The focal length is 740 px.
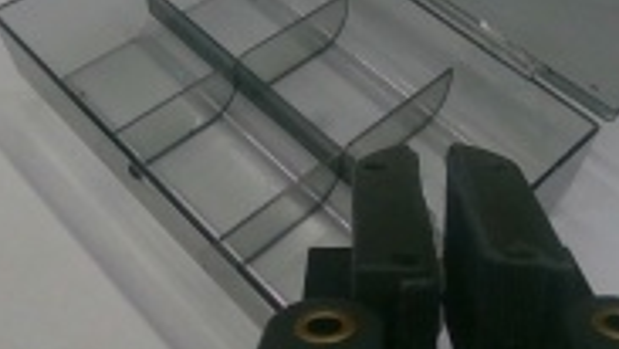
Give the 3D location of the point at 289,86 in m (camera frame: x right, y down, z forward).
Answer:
(-0.008, -0.037, 0.306)

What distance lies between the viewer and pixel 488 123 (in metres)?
0.282

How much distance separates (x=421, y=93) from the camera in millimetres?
274

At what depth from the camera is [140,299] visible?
0.252 meters

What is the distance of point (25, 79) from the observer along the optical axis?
295mm

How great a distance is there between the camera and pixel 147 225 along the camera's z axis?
0.270 m

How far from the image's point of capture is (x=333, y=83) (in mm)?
307

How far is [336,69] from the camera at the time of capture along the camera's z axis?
0.311 meters

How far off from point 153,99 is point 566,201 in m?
0.168

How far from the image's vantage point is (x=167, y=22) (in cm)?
31.1

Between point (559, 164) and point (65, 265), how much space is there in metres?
0.170

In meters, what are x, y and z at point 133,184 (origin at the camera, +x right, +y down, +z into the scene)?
(-0.057, 0.003, 0.246)

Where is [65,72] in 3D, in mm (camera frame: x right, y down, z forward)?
(-99, -42, 307)

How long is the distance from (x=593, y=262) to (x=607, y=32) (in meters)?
0.124

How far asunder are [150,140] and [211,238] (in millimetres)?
73

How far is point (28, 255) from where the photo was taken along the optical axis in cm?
26.2
